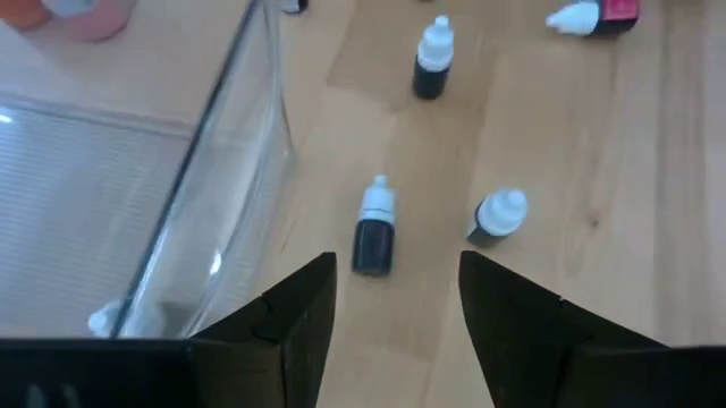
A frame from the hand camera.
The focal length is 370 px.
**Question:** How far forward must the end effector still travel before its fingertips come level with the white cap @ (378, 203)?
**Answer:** Estimated 2.7in.

